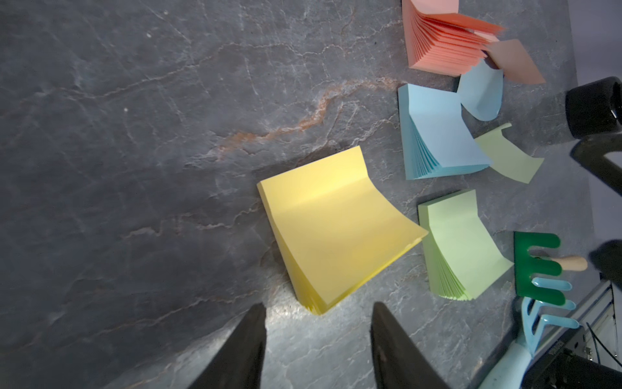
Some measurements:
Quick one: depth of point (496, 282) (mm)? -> 247mm
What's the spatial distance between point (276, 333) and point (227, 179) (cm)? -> 9.1cm
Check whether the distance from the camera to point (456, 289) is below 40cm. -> yes
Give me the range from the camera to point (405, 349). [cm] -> 6.8cm
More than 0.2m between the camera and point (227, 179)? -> no
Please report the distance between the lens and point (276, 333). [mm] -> 133mm
